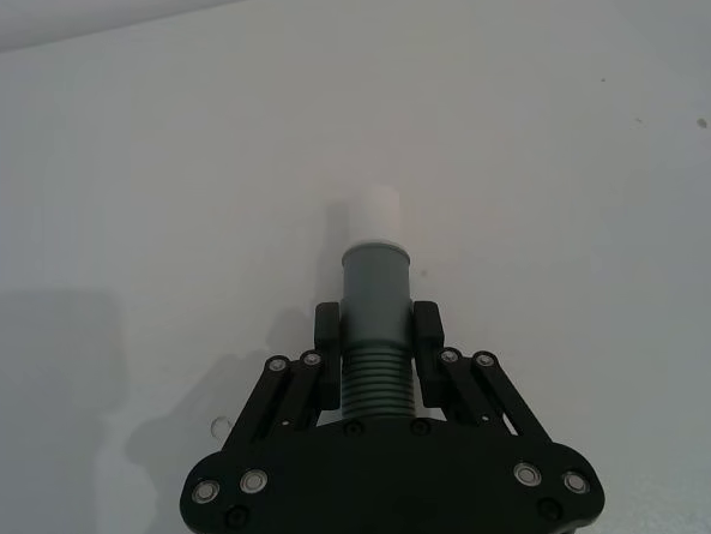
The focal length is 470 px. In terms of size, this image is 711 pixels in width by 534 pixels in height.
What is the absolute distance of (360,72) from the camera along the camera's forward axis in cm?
26.9

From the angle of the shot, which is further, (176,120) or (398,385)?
(176,120)

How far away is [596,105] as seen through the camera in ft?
0.84

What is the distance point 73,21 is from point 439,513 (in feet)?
1.13

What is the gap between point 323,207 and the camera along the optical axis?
0.23 metres

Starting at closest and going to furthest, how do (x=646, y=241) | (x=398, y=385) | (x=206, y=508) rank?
1. (x=206, y=508)
2. (x=398, y=385)
3. (x=646, y=241)

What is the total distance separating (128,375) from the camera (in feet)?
0.63

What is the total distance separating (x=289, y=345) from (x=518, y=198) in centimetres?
12.9

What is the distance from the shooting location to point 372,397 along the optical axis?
0.14m

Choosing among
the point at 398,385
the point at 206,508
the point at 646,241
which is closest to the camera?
the point at 206,508

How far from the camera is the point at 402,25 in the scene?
0.949 ft

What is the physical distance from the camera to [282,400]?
0.14 m

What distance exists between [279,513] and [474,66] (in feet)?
0.85

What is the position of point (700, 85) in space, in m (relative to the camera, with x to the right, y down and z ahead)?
(0.197, -0.103, 0.261)

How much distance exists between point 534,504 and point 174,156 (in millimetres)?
224

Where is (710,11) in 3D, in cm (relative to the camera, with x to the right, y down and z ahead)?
(22.7, -16.4, 29.3)

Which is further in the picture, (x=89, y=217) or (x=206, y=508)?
(x=89, y=217)

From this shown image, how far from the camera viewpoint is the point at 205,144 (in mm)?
247

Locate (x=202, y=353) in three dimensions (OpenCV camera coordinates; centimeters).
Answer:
(-6.4, 3.6, 19.7)

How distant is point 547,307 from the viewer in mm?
201

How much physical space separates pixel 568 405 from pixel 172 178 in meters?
0.21
